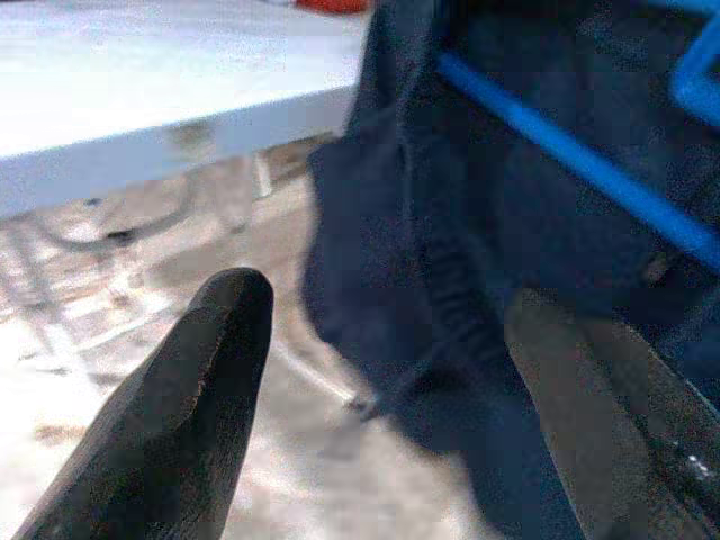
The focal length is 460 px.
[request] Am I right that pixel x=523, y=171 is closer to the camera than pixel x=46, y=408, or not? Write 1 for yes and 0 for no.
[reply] 1
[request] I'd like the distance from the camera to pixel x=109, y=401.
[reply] 6 cm
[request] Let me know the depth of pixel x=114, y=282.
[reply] 118 cm
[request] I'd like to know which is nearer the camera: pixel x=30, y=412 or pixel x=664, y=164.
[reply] Pixel x=664, y=164
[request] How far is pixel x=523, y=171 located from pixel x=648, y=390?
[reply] 17 cm
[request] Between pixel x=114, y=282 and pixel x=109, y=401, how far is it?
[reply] 128 cm
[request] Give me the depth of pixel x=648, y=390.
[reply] 6 cm
